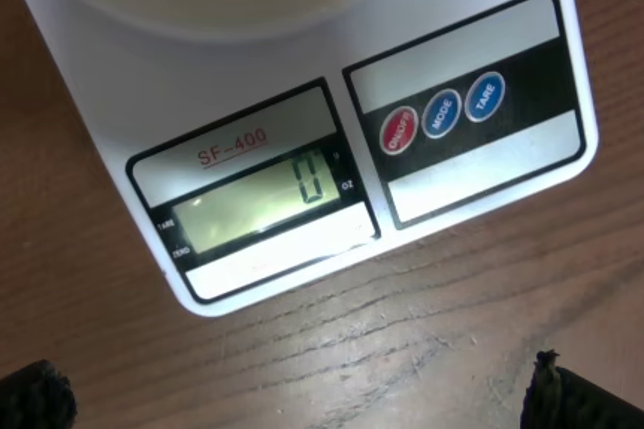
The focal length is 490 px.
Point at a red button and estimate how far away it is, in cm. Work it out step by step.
Pixel: (398, 129)
Opposite edges: (399, 108), (399, 153)
Size in the image = 153 − 108 = 45 px
True size ≈ 1.4 cm
Distance = focal length × true size ÷ size in the image = 490 × 1.4 ÷ 45 = 15.2 cm
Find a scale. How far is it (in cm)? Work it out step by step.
Pixel: (313, 132)
Opposite edges: (91, 136), (596, 136)
Size in the image = 596 − 91 = 505 px
True size ≈ 16.2 cm
Distance = focal length × true size ÷ size in the image = 490 × 16.2 ÷ 505 = 15.7 cm
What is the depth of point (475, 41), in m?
0.146
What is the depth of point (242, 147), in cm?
15.2
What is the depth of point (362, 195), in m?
0.160
